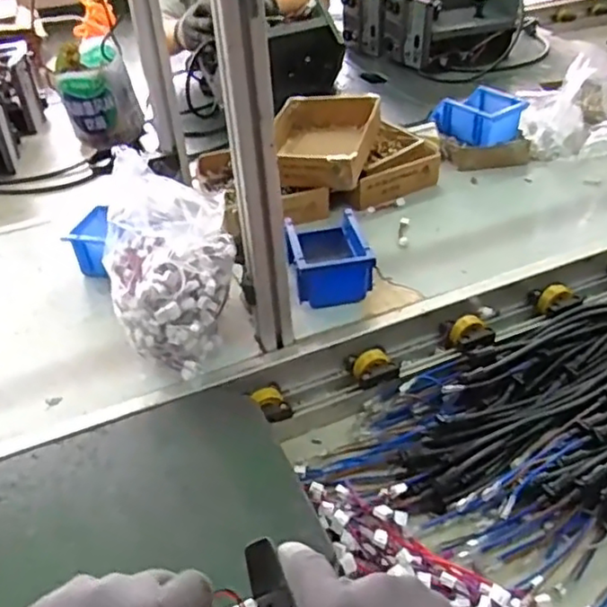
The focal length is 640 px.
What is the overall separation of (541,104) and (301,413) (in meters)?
0.81

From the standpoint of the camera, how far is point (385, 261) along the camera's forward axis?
93.2cm

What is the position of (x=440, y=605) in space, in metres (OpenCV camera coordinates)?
(0.067, 0.147, 0.311)

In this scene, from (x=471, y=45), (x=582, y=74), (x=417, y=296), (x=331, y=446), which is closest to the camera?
(x=331, y=446)

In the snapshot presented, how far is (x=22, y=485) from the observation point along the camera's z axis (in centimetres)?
66.3

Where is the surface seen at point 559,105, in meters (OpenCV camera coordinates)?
(0.463, -0.358, 1.153)

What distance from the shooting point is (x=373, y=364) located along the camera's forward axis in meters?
0.81

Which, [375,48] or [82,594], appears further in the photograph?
[375,48]

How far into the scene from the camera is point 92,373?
790 millimetres

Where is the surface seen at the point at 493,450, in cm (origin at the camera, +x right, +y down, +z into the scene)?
(21.5, 16.6, 72.2)

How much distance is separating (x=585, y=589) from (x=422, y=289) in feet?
1.33

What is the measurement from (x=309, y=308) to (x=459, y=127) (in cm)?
53.4

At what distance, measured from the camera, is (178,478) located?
0.67m

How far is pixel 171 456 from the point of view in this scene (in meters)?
0.69

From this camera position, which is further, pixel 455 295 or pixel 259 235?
pixel 455 295

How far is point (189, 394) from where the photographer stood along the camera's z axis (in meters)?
0.75

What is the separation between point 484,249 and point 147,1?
24.57 inches

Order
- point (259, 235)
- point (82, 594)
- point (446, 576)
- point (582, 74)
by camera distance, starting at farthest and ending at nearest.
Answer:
point (582, 74)
point (259, 235)
point (446, 576)
point (82, 594)

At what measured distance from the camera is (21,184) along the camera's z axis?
1.25 metres

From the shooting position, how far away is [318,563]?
32.8 cm

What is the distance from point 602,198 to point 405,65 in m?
0.69

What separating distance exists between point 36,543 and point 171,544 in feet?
0.42

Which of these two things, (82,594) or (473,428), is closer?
(82,594)
